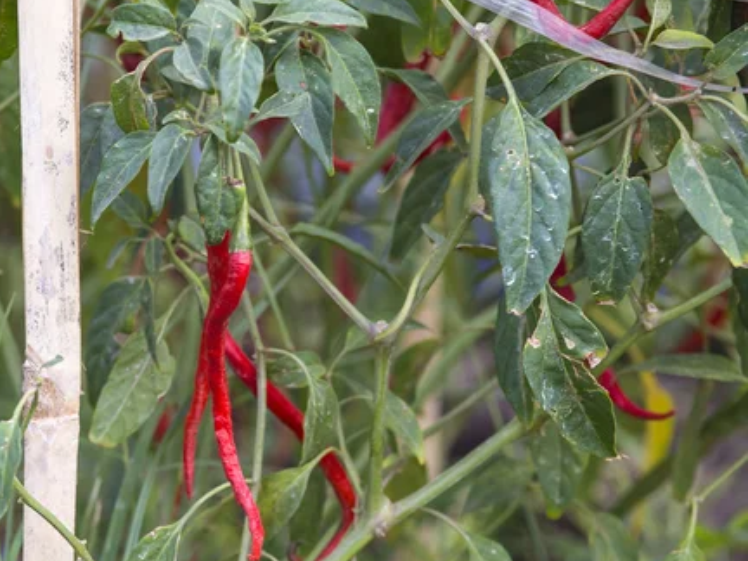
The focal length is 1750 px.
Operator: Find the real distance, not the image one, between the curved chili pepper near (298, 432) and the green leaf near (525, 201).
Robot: About 21.2 centimetres
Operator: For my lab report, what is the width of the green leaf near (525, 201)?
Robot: About 3.0 centimetres
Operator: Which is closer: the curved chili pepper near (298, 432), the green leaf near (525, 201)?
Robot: The green leaf
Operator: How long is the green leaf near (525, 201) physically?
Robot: About 7.7 centimetres
